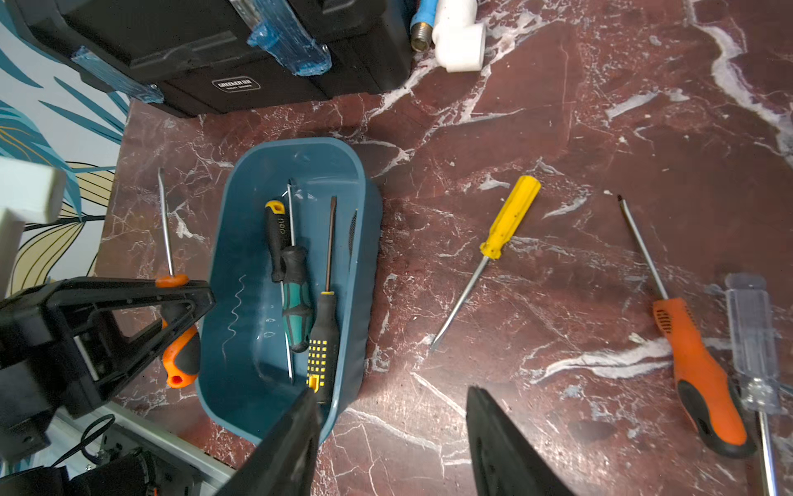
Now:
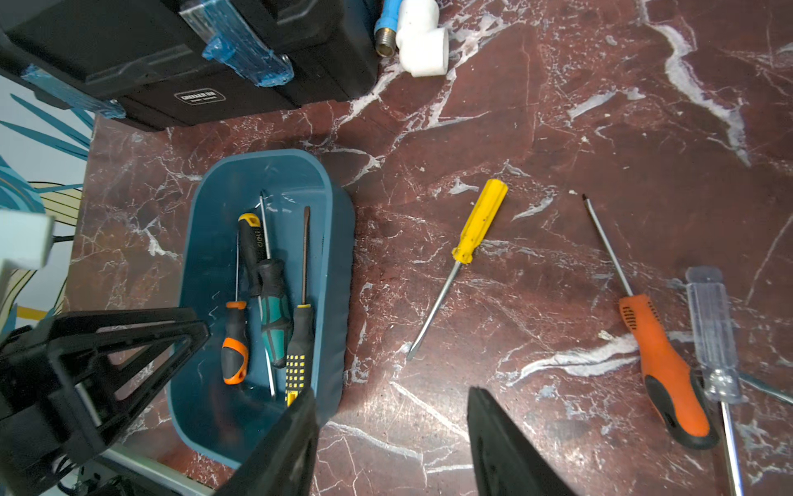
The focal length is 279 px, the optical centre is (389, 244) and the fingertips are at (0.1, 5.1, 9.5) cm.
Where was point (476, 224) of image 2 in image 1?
[507, 220]
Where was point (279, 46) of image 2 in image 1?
[321, 36]
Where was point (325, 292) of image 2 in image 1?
[354, 279]
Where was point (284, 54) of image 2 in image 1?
[324, 44]
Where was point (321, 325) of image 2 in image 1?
[349, 311]
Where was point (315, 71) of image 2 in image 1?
[352, 63]
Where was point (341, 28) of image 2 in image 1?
[382, 20]
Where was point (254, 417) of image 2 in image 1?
[274, 397]
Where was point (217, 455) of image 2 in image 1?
[239, 429]
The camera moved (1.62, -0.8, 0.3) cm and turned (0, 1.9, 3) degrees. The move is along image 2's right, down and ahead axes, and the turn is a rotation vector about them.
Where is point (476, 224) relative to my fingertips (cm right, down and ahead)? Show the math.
In image 1: (507, 220)
Lens distortion: small
Without the rotation = (507, 220) rotated by (0, -1.9, -3) degrees = (495, 214)
Parallax in x = 495 − 476 = 19 px
Pixels from centre = 495 − 389 = 106 px
Depth = (focal length × move right − pixels from centre × move ahead) ÷ parallax = (279 × 1.62 − 106 × 0.3) ÷ 19 = (451.98 − 31.8) ÷ 19 = 420.18 ÷ 19 = 22.1 cm
Right of the camera ≈ 6.9 cm
Down from the camera ≈ -1.4 cm
From the fingertips = (right, down, depth) − fingertips = (6.9, -1.4, 22.1) − (0.1, 5.1, 9.5) = (6.8, -6.5, 12.6) cm
If I closed now, would that point be between the fingertips? no
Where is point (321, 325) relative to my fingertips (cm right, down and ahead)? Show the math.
In image 1: (349, 311)
Lens distortion: small
Without the rotation = (349, 311) rotated by (0, -1.9, -3) degrees = (343, 314)
Parallax in x = 343 − 321 = 22 px
Pixels from centre = 343 − 389 = -46 px
Depth = (focal length × move right − pixels from centre × move ahead) ÷ parallax = (279 × 1.62 − (-46) × 0.3) ÷ 22 = (451.98 − (-13.8)) ÷ 22 = 465.78 ÷ 22 = 21.2 cm
Right of the camera ≈ -5.2 cm
Down from the camera ≈ 5.7 cm
From the fingertips = (right, down, depth) − fingertips = (-5.2, 5.7, 21.2) − (0.1, 5.1, 9.5) = (-5.3, 0.6, 11.7) cm
If I closed now, would that point be between the fingertips? no
